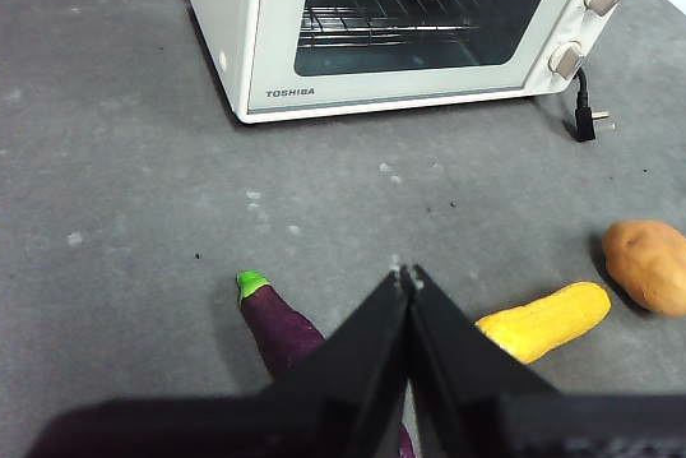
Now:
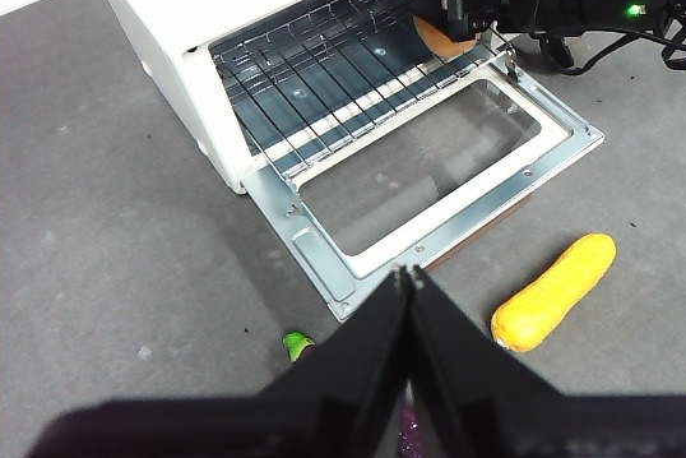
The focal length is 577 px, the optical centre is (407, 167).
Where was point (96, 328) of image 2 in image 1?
[28, 196]
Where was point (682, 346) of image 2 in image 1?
hidden
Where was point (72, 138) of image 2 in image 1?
[79, 21]
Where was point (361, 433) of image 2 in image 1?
on the gripper
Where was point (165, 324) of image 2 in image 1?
[108, 219]
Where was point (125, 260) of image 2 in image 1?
[89, 145]
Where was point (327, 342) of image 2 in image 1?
on the gripper
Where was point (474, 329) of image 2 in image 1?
on the gripper
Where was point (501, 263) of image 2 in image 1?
[488, 285]
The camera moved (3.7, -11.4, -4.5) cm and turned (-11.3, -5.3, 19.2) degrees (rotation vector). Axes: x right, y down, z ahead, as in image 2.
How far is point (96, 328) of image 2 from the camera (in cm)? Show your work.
Match in image 1: (28, 196)
Lens distortion: small
With the camera's turn undone = (28, 196) rotated by (11.3, 5.3, -19.2) degrees = (113, 193)
Parallax in y = 193 − 328 = -135 px
Pixels from centre = 193 − 167 = 26 px
Depth = (focal length × move down − pixels from centre × move ahead) / parallax = (577 × (-11.4) − 26 × (-4.5)) / (-135) = (-6577.8 − (-117)) / (-135) = -6460.8 / (-135) = 47.9 cm
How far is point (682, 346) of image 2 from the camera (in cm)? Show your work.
Match in image 1: hidden, so can't triangulate
Depth by eye ≈ 46.8 cm
